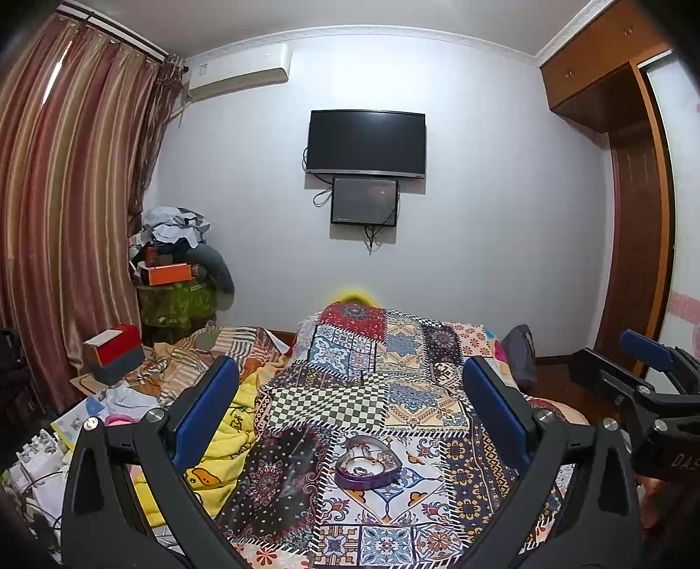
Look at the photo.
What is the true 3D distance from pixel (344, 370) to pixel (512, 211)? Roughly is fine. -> 5 feet
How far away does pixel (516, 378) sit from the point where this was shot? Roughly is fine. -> 4 feet
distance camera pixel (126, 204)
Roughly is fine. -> 4 feet
